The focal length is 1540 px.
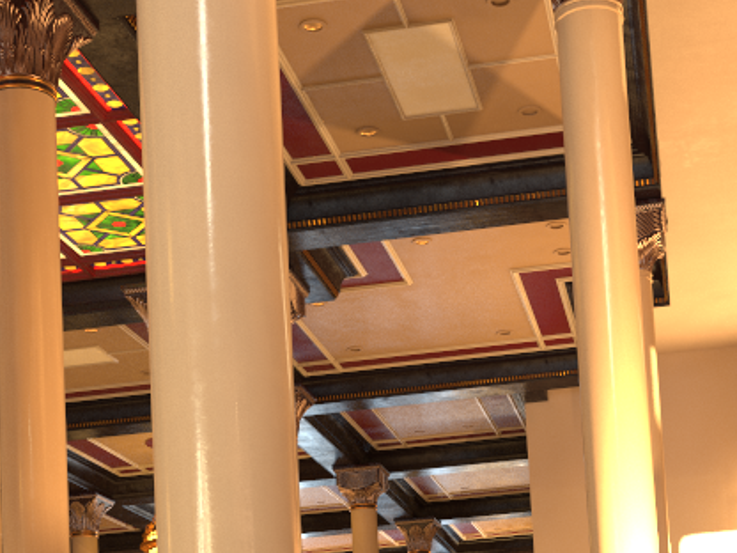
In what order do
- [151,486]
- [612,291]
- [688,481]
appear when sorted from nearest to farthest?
[612,291], [688,481], [151,486]

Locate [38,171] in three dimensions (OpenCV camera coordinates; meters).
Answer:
(-1.81, -0.53, 9.05)

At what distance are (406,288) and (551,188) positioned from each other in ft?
9.85

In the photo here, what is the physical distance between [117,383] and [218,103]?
551 inches

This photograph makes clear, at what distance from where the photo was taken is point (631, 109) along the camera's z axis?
11.7m

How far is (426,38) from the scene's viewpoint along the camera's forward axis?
1068 cm

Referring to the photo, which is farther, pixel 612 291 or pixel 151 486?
pixel 151 486

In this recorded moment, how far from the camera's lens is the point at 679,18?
10800mm

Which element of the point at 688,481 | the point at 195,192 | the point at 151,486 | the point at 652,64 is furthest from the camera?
the point at 151,486

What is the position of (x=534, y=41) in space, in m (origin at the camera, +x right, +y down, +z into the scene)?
(1.08, -1.50, 10.78)

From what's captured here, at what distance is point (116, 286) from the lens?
14.5 metres

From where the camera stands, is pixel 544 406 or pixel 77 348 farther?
pixel 544 406

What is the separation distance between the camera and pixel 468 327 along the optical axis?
16.4m

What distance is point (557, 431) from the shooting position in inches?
709

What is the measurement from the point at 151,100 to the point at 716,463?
47.2ft

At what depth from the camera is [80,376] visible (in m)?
17.4

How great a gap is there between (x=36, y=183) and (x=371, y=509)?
40.5 ft

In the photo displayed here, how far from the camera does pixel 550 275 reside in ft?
49.3

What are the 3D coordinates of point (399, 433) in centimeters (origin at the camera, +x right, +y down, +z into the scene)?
(40, 203, 2050)

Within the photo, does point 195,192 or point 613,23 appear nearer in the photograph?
point 195,192

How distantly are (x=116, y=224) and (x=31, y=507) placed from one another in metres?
5.23

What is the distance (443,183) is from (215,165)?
8765mm

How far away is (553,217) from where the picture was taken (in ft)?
42.0
